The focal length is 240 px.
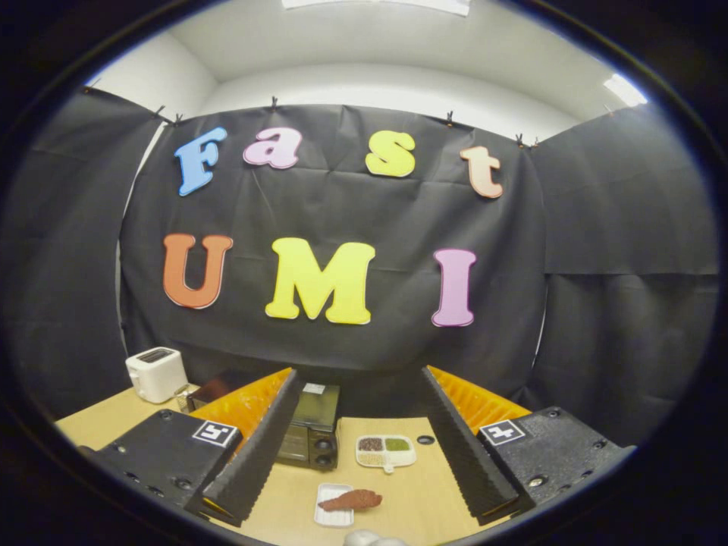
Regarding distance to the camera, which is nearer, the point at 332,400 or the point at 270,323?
the point at 332,400

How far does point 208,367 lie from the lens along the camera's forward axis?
28.06 inches

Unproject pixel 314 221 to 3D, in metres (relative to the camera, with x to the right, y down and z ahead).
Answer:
(-0.174, -0.210, 0.829)

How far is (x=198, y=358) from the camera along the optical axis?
2.333ft

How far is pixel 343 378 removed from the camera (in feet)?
2.475

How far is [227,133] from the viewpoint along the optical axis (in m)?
0.800

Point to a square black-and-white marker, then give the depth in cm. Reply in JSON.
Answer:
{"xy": [215, 434], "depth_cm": 5.5}

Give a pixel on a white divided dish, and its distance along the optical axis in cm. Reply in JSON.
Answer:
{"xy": [385, 451], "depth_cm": 47.9}

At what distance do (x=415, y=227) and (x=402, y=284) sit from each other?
0.777 feet

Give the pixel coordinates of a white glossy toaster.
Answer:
(156,374)

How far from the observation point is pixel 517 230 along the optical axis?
0.866 meters

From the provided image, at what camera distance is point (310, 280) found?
80.7 cm

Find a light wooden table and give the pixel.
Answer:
(422, 493)

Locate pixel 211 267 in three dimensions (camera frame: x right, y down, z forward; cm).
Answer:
(-55.7, -2.6, 77.0)

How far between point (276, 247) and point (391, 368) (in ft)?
2.035

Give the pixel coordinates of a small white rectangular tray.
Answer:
(327, 516)

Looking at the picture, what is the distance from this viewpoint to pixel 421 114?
0.896 meters

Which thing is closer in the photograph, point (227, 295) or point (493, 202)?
point (227, 295)

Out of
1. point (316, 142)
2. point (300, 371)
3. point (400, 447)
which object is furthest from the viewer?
point (316, 142)

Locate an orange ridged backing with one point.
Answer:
(244, 402)

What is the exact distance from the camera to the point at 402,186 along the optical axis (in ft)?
2.819

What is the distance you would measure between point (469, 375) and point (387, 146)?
1.077 m

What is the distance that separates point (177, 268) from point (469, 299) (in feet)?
3.650
